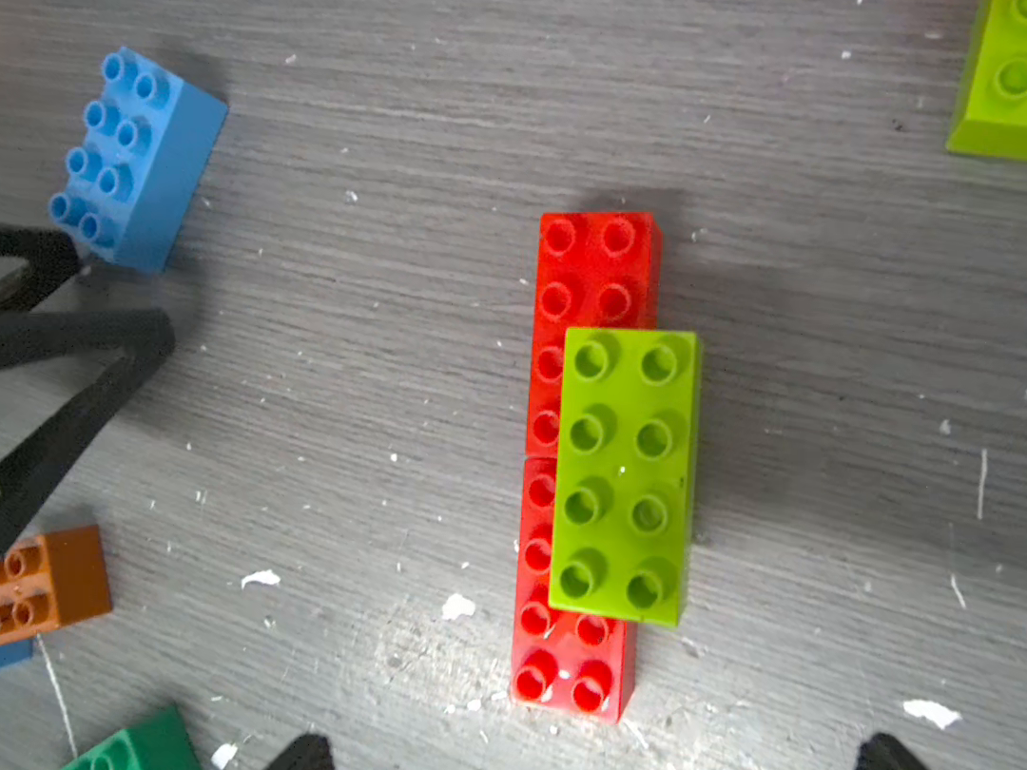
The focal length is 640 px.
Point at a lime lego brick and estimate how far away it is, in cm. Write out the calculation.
Position in the image: (629, 373)
Edge pixels: (556, 472), (692, 480)
Apparent size = √((692 − 556)² + (480 − 472)²) = 136 px
Physical size ≈ 3.2 cm
Distance from the camera = focal length × physical size / apparent size = 640 × 3.2 / 136 = 15.1 cm
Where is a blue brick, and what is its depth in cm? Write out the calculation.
Position in the image: (153, 119)
Edge pixels: (99, 254), (170, 73)
Apparent size = √((170 − 99)² + (254 − 73)²) = 194 px
Physical size ≈ 6.3 cm
Distance from the camera = focal length × physical size / apparent size = 640 × 6.3 / 194 = 20.8 cm
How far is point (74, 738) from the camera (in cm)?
24.6
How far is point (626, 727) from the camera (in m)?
0.187
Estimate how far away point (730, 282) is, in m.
0.182
